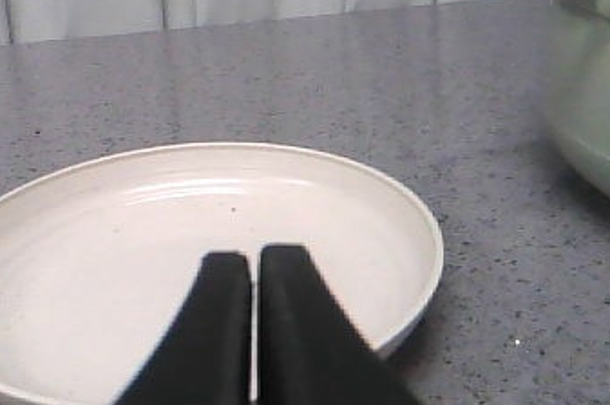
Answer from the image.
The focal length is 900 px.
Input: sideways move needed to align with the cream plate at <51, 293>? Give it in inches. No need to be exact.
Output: Left 3 inches
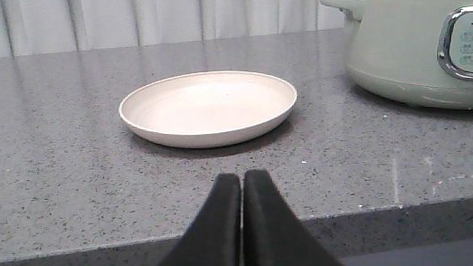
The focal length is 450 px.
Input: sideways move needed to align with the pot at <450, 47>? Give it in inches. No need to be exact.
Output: Right 8 inches
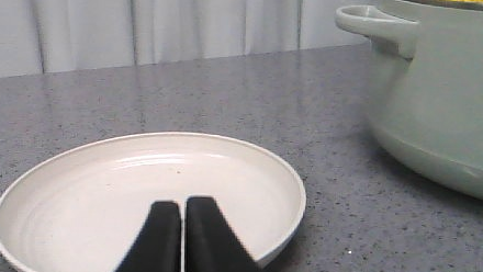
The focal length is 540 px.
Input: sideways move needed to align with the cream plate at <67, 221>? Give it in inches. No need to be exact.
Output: Left 3 inches
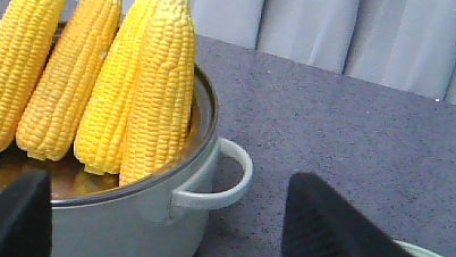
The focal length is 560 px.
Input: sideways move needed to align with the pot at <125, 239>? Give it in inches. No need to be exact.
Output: Left 1 inch
